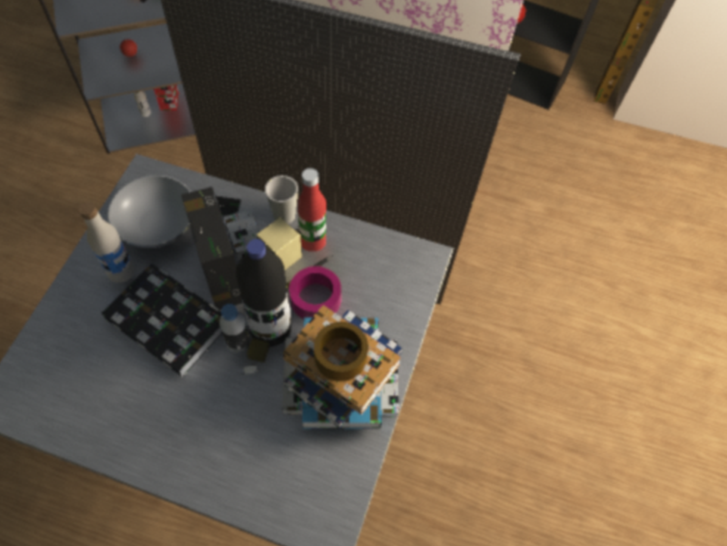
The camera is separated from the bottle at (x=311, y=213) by 1.34 meters.
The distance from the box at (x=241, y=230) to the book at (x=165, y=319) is 0.26 meters.
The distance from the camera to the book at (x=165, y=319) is 1.33 meters.
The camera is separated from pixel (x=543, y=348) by 2.18 meters.
